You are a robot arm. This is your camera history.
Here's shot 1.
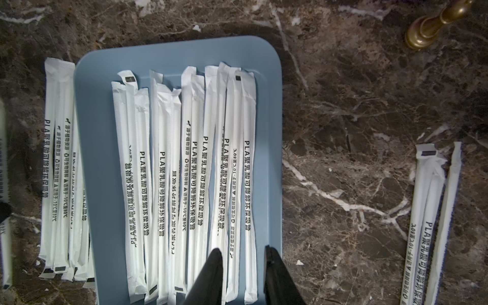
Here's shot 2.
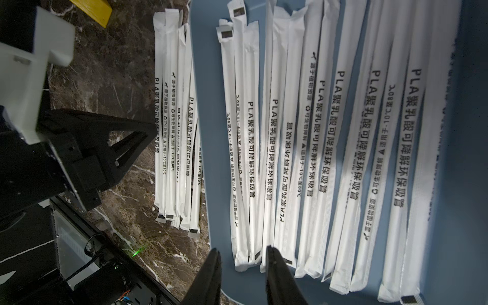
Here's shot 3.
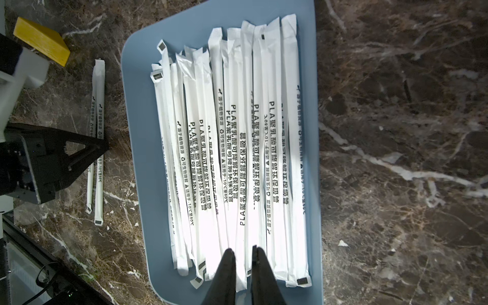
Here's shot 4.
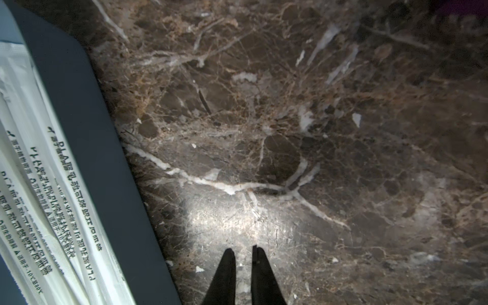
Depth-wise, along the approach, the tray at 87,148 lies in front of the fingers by three centimetres.
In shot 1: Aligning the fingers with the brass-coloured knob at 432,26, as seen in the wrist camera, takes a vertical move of twelve centimetres up.
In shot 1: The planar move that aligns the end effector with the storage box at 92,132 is fourteen centimetres to the left and three centimetres up.
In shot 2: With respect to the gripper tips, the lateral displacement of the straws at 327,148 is seven centimetres to the right.
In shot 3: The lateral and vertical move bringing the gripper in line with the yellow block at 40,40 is thirty centimetres to the left and twelve centimetres up.
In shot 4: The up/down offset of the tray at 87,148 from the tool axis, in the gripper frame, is four centimetres up.
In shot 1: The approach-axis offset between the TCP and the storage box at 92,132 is nine centimetres.
